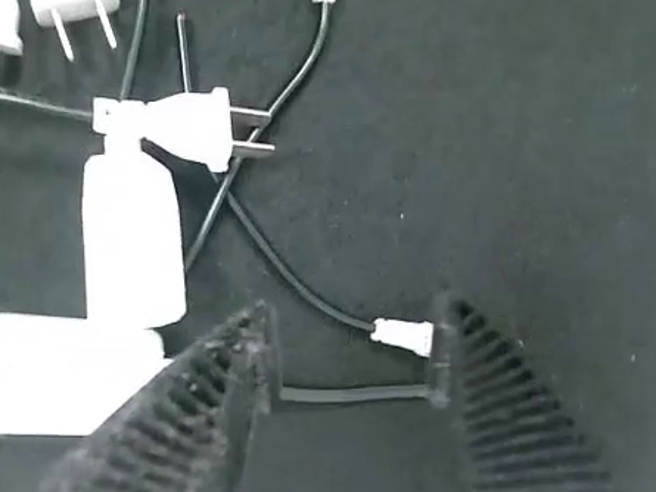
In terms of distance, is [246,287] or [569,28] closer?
[246,287]

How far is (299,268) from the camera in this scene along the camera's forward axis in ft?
0.744

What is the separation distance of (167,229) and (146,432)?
0.102m

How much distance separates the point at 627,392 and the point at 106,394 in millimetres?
199

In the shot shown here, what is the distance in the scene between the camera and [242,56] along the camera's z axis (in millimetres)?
216

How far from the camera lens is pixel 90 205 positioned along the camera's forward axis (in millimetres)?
185

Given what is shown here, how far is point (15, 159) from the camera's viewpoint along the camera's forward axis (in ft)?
0.652

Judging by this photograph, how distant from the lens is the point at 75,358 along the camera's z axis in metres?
0.189

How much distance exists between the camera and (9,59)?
19.7 centimetres

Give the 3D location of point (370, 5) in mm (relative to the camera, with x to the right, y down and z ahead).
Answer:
(15, -83, 228)

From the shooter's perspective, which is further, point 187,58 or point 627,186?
point 627,186

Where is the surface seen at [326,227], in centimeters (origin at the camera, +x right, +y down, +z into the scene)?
(-0.1, -0.6, 22.8)

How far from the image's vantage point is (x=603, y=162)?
10.22 inches

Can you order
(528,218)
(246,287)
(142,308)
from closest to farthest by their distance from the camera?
(142,308) → (246,287) → (528,218)

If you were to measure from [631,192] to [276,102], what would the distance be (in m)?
0.147

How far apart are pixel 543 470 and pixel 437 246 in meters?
0.155

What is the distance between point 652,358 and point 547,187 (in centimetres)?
8.6

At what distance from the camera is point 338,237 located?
0.230 metres

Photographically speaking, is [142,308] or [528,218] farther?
[528,218]

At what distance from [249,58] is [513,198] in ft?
0.357

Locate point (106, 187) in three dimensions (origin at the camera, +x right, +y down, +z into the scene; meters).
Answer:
(-0.060, -0.016, 0.183)

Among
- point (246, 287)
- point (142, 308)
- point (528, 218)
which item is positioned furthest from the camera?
point (528, 218)

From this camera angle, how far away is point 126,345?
193 millimetres
